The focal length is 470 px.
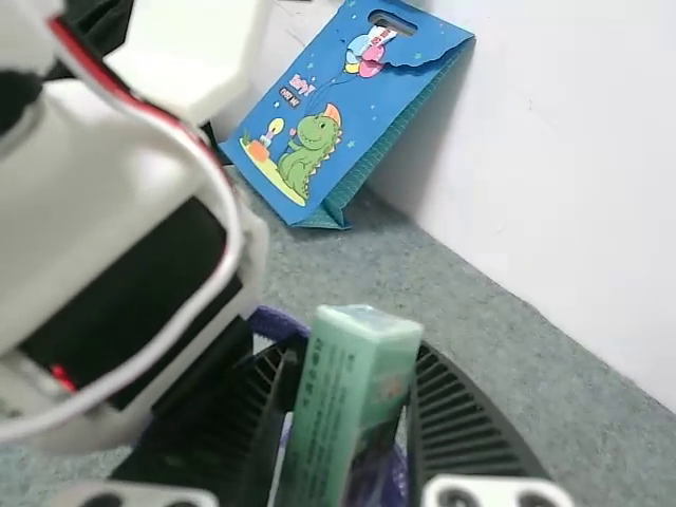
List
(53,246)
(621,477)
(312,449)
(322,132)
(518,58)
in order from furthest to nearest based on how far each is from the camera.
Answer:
(322,132) → (518,58) → (621,477) → (312,449) → (53,246)

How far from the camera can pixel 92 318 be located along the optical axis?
0.082m

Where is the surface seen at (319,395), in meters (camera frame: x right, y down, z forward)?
(-0.007, 0.032, 0.109)

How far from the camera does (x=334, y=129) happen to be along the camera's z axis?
0.533 meters

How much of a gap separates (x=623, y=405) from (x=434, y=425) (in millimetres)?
384

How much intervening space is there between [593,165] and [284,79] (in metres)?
0.375

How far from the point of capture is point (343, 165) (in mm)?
510

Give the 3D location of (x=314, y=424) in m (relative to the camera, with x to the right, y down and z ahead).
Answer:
(-0.008, 0.039, 0.109)

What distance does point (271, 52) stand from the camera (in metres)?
0.753

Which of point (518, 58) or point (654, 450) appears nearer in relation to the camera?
point (654, 450)

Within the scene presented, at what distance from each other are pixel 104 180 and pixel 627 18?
0.428 metres

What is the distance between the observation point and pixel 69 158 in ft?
0.258

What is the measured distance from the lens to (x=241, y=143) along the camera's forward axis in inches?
24.11

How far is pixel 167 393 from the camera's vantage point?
98mm

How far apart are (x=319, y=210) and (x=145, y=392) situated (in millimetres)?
439

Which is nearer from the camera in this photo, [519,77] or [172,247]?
[172,247]

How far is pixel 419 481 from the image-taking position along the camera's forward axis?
7.7 cm

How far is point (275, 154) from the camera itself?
571 millimetres

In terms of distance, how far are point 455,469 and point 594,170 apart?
1.330ft

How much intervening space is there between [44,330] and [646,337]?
456 mm

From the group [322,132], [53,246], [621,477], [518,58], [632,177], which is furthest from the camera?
[322,132]

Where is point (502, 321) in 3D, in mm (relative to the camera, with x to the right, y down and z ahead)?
(148, 65, 460)
